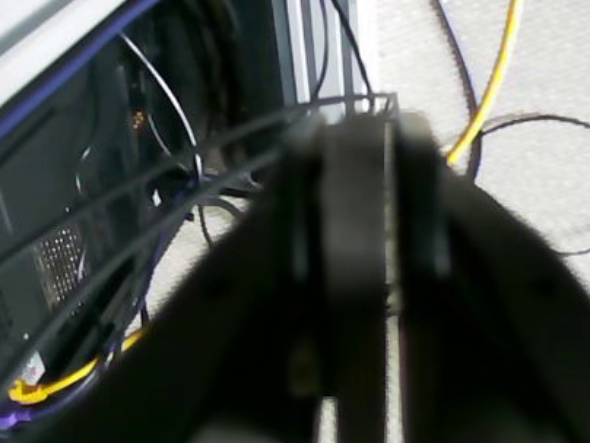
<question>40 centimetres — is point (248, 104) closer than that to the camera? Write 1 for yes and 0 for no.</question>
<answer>0</answer>
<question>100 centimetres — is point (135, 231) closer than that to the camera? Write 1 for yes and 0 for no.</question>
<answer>1</answer>
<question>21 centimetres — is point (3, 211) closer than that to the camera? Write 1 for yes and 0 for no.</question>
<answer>0</answer>
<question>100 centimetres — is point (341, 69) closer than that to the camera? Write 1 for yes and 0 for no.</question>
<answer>1</answer>
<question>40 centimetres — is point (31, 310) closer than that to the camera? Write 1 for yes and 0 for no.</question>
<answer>0</answer>
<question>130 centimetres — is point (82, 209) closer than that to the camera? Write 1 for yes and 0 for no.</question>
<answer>1</answer>
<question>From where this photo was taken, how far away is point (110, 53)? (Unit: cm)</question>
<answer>63.2 centimetres</answer>
